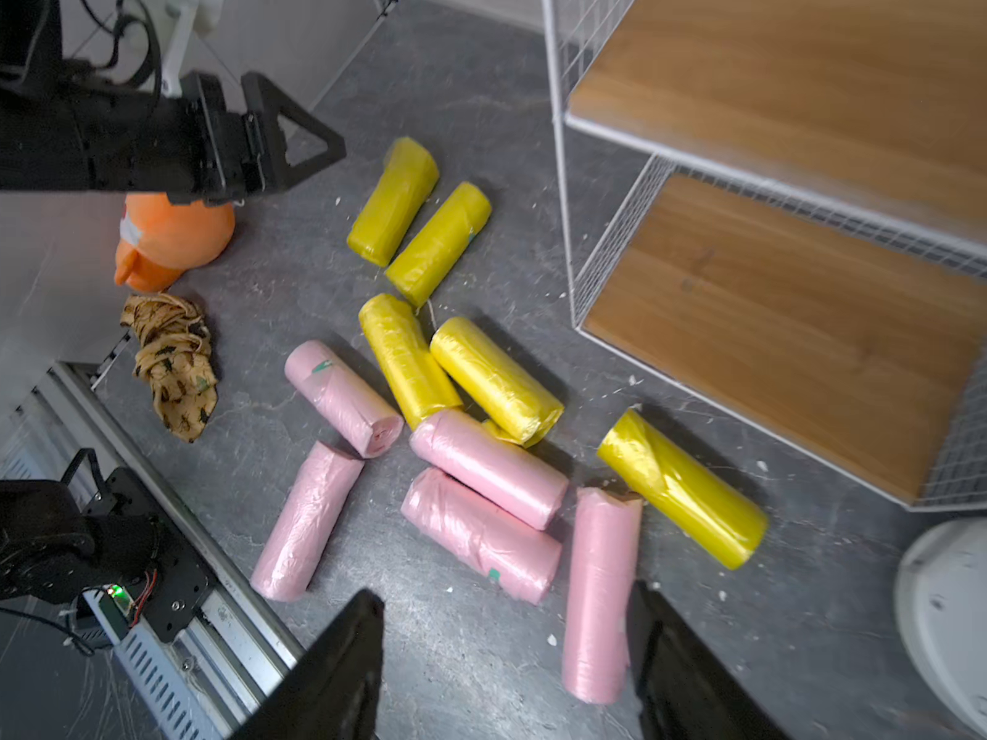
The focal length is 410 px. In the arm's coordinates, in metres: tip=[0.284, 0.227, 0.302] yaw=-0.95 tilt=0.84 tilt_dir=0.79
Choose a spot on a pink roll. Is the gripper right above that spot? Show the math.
Pink roll: pixel (601, 588)
Where the gripper would land: (575, 557)
Gap right in the image ≈ 0.020 m
Gap up in the image ≈ -0.020 m
Image right, in the arm's axes = (cos(yaw), sin(yaw)) = (cos(-0.95), sin(-0.95)) = (0.582, -0.813)
Image up, in the arm's axes = (-sin(yaw), cos(yaw)) = (0.813, 0.582)
Move = gap right × image right + gap up × image up = 0.020 × (0.582, -0.813) + (-0.020) × (0.813, 0.582) = (-0.005, -0.028) m
Target = tip + move = (0.284, 0.227) + (-0.005, -0.028) = (0.279, 0.199) m
Distance to move = √((-0.005)² + (-0.028)²) = 0.028 m
Lined up (within 0.02 m)? 0.028 ≥ 0.02, so no
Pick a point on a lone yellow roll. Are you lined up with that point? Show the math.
Lone yellow roll: pixel (681, 491)
Where the gripper would land: (575, 557)
Gap right in the image ≈ 0.085 m
Gap up in the image ≈ 0.045 m
Image right, in the arm's axes = (cos(yaw), sin(yaw)) = (cos(-0.95), sin(-0.95)) = (0.582, -0.813)
Image up, in the arm's axes = (-sin(yaw), cos(yaw)) = (0.813, 0.582)
Move = gap right × image right + gap up × image up = 0.085 × (0.582, -0.813) + 0.045 × (0.813, 0.582) = (0.086, -0.043) m
Target = tip + move = (0.284, 0.227) + (0.086, -0.043) = (0.370, 0.184) m
Distance to move = √(0.086² + (-0.043)²) = 0.096 m
Lined up (within 0.02 m)? 0.096 ≥ 0.02, so no
